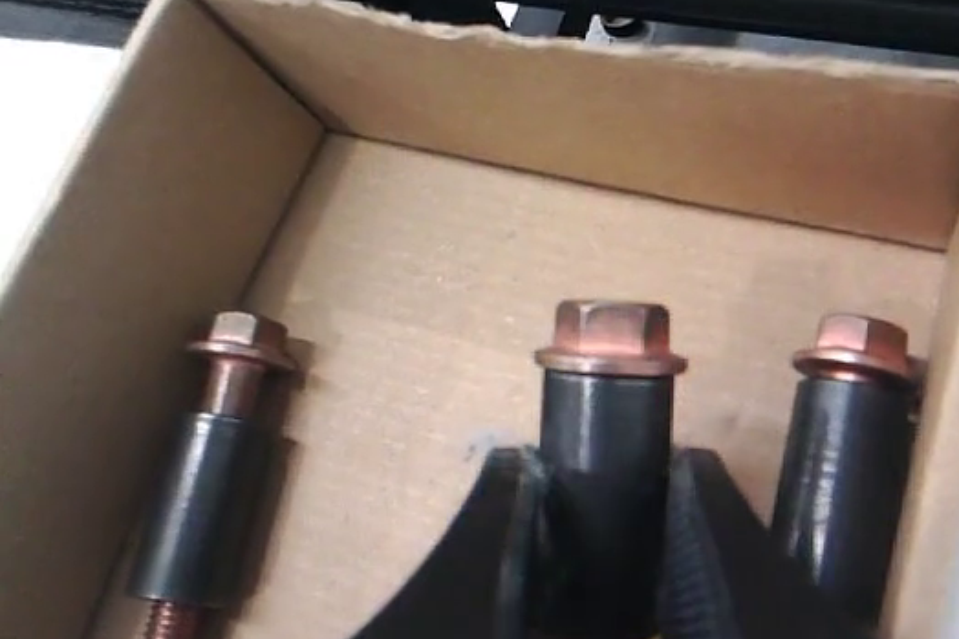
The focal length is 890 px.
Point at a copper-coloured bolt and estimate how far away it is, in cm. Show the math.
Location: (861, 348)
Edges: (852, 380), (857, 316)
Span in pixels = sqrt((857 - 852)^2 + (380 - 316)^2) = 64 px
True span ≈ 1.0 cm
Depth = focal length * true span / span in pixels = 890 * 1.0 / 64 = 13.9 cm
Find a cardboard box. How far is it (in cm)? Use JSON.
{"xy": [399, 185], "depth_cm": 19.5}
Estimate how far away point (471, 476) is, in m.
0.165
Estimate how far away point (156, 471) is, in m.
0.180
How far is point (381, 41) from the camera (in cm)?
15.3
